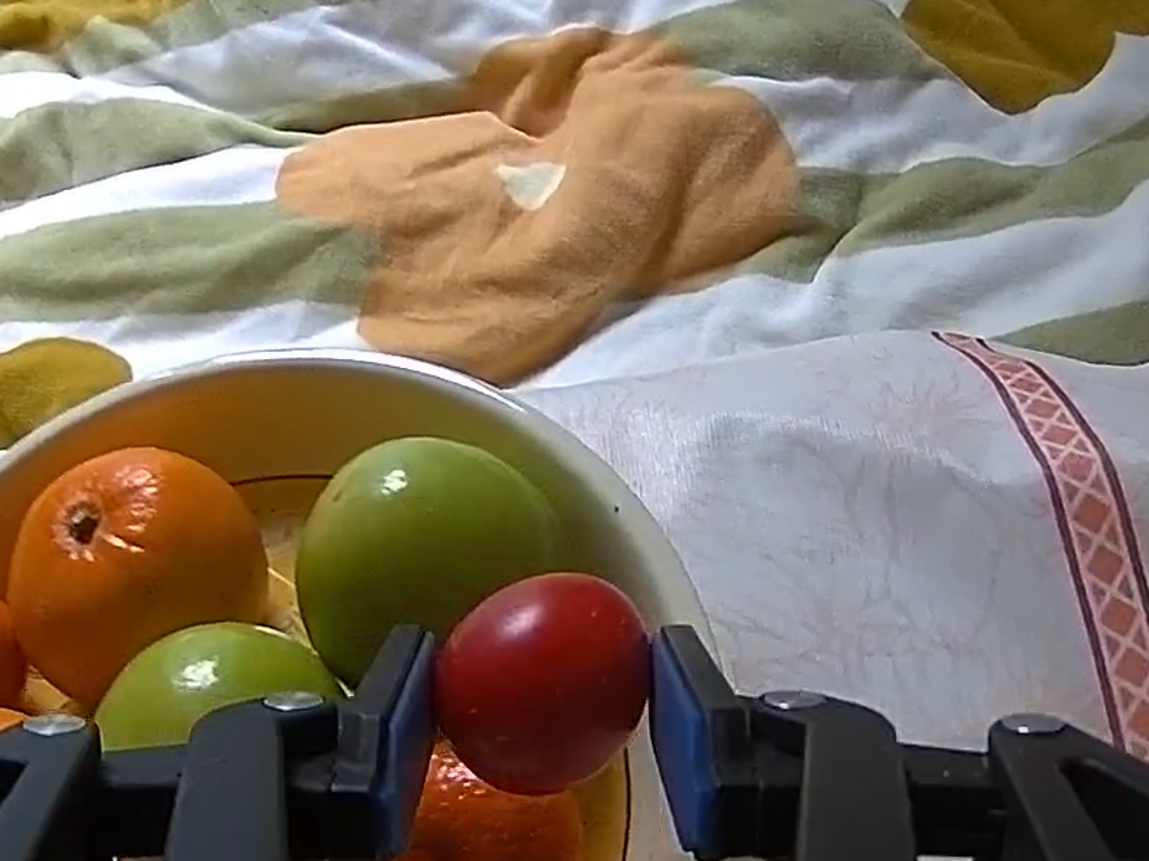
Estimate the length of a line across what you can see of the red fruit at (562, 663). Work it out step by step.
Real span ≈ 2.9 cm
Edge pixels: (463, 762), (628, 598)
Span in the image = √((628 − 463)² + (762 − 598)²) = 233 px
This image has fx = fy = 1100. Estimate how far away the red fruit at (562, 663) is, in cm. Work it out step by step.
Distance from the camera = focal length × real span / span in the image = 1100 × 2.9 / 233 = 13.7 cm
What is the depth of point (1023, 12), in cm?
61.7
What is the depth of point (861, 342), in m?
0.30
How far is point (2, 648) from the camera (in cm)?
21.5
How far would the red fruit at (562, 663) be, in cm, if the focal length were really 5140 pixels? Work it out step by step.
Distance from the camera = focal length × real span / span in the image = 5140 × 2.9 / 233 = 64.0 cm
